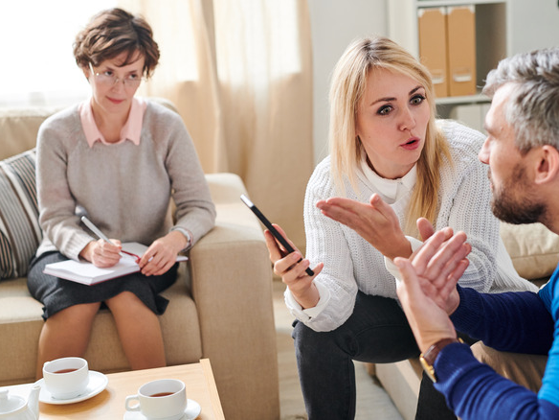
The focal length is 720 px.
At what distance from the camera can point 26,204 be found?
7.56 ft

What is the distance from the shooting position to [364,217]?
1.25m

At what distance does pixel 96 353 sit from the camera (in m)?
1.94

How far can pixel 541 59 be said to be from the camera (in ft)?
3.33

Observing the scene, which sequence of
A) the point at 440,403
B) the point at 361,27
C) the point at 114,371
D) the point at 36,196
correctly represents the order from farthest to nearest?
1. the point at 361,27
2. the point at 36,196
3. the point at 114,371
4. the point at 440,403

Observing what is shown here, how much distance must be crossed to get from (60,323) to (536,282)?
131cm

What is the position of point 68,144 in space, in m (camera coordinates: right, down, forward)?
(-0.61, -0.19, 2.12)

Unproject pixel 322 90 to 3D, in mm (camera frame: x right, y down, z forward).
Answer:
(200, -560, 3379)

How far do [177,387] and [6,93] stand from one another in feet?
7.12

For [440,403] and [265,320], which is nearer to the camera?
[440,403]

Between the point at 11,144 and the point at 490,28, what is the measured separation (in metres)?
2.03

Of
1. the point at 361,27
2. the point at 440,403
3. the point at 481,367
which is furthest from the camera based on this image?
the point at 361,27

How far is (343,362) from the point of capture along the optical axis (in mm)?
1612

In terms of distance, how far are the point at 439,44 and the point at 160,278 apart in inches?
63.0

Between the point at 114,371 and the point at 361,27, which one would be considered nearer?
the point at 114,371

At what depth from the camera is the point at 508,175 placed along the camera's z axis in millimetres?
1060

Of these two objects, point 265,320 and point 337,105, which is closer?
point 337,105

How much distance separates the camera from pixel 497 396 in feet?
3.16

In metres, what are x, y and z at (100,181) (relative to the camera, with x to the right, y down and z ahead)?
(-0.52, -0.08, 2.12)

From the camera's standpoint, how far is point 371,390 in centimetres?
224

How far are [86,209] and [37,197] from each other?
0.63 feet

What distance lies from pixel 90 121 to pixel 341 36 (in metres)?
1.56

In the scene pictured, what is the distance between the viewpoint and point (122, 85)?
2.04m
